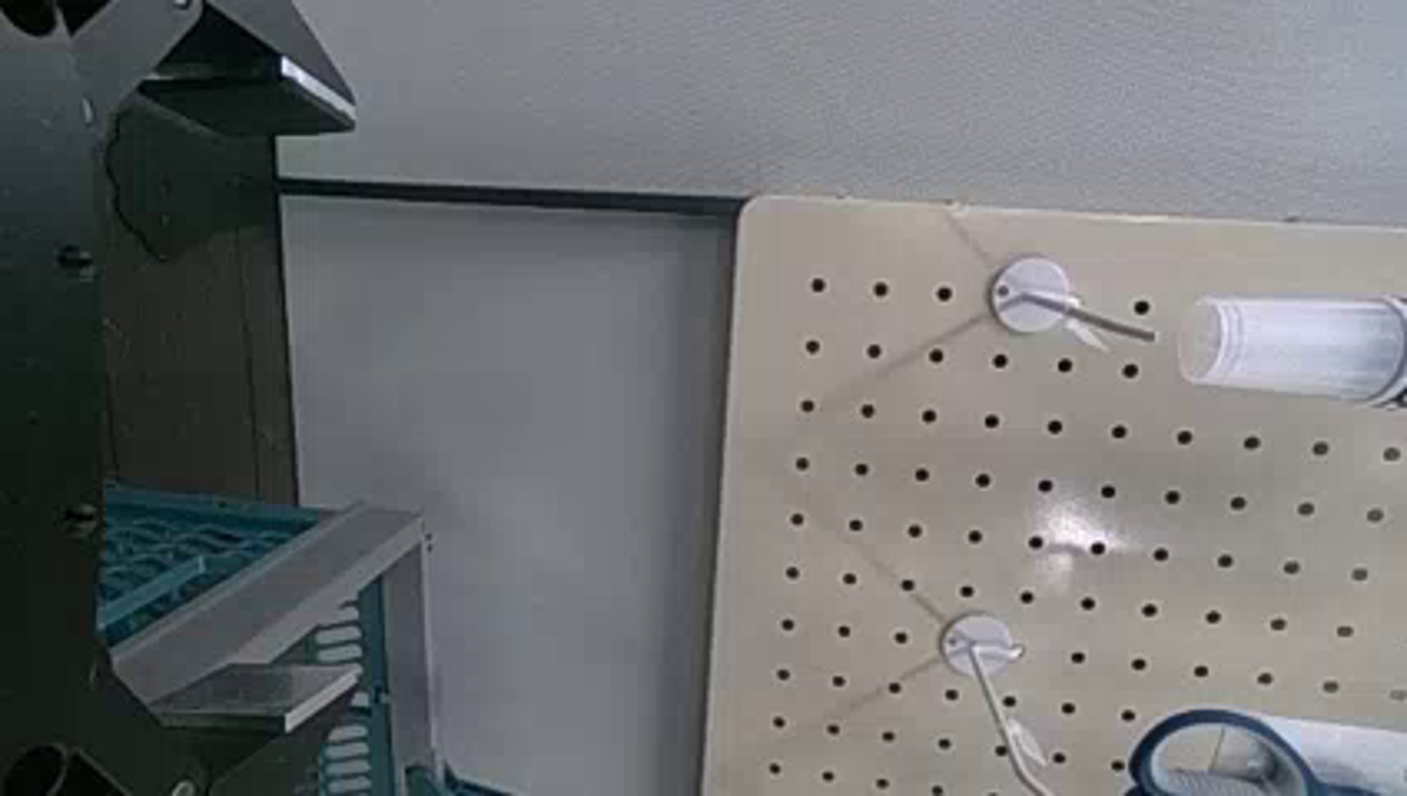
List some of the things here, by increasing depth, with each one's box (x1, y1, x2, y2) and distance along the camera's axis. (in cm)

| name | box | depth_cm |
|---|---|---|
| clear plastic tube | [1178, 298, 1407, 405] | 23.4 |
| teal plastic crate | [100, 484, 395, 796] | 24.7 |
| white pegboard hook | [992, 259, 1158, 352] | 32.2 |
| beige pegboard | [707, 199, 1407, 796] | 34.8 |
| white pegboard hook | [939, 614, 1055, 796] | 36.0 |

